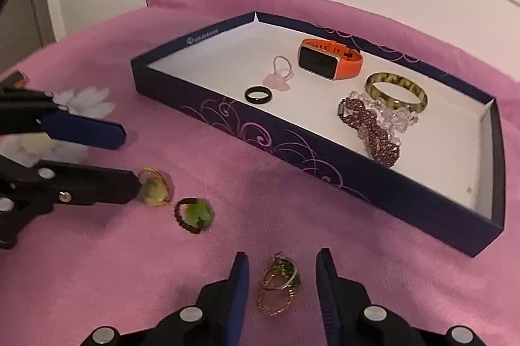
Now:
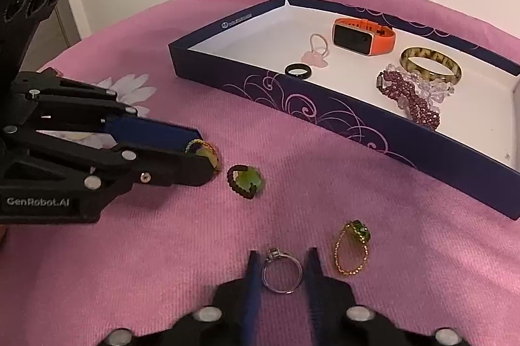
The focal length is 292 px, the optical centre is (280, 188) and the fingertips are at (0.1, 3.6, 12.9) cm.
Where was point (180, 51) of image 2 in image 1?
[140, 68]
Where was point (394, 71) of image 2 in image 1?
[357, 99]
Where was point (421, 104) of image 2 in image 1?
[381, 135]
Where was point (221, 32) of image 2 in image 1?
[185, 49]
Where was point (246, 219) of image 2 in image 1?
[192, 253]
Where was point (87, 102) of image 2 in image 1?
[28, 109]
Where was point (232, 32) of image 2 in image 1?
[196, 49]
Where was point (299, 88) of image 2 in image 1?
[254, 116]
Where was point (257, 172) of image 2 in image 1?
[207, 204]
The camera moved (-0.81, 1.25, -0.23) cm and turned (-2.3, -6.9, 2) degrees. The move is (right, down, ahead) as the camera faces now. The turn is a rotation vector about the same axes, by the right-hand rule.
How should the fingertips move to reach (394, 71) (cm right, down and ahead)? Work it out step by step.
Same point in image 1: (357, 99)
Lens distortion: too large to triangulate
Estimated depth ≈ 20.8 cm
Right of the camera ≈ 9.1 cm
Down from the camera ≈ -9.4 cm
From the fingertips = (right, down, depth) - fingertips = (9.1, -9.4, 20.8) - (0.1, 3.6, 12.9) = (9.0, -13.0, 7.9) cm
Between the fingers? no
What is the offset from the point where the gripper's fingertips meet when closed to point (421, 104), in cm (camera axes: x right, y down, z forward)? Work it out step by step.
Same point in image 1: (381, 135)
Lens distortion: too large to triangulate
Estimated depth ≈ 18.3 cm
Right of the camera ≈ 9.9 cm
Down from the camera ≈ -6.0 cm
From the fingertips = (right, down, depth) - fingertips = (9.9, -6.0, 18.3) - (0.1, 3.6, 12.9) = (9.8, -9.6, 5.4) cm
Between the fingers? no
